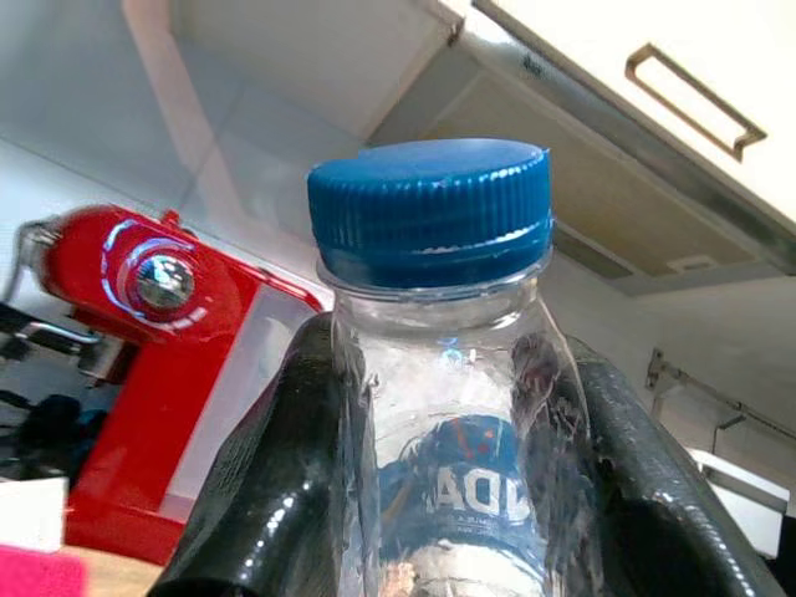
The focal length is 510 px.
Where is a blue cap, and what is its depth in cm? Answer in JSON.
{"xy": [424, 214], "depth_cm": 5.8}
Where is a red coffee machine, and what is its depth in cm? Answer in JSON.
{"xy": [194, 323], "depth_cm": 44.4}
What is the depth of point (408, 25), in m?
0.490
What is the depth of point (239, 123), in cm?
69.3
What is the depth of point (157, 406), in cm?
42.6
